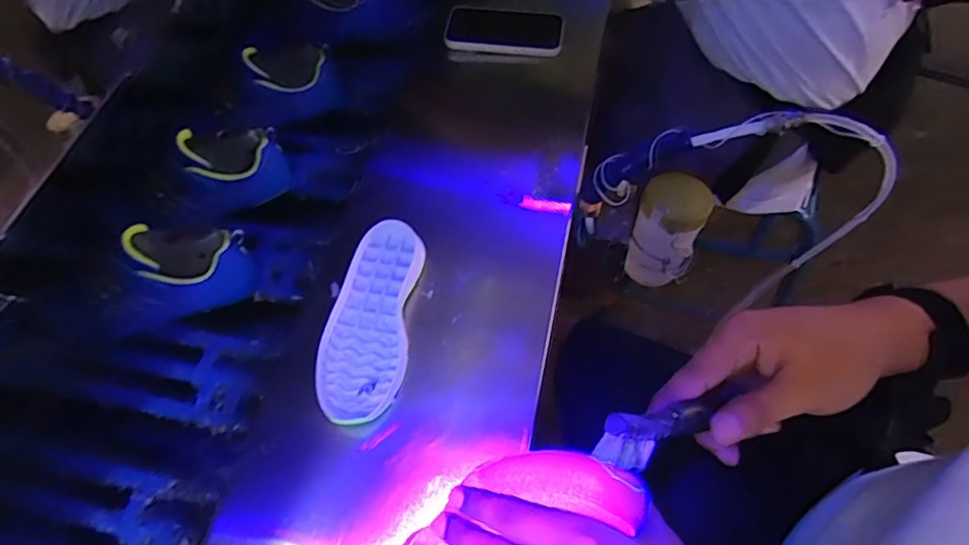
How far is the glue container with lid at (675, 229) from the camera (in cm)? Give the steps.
Edges: (688, 175), (641, 285)
Actual span ≈ 14.2 cm
Apparent span = √((688 - 641)² + (285 - 175)²) = 120 px
Focal length ≈ 560 px
Distance from the camera = focal length × actual span / apparent span = 560 × 14.2 / 120 = 66.3 cm
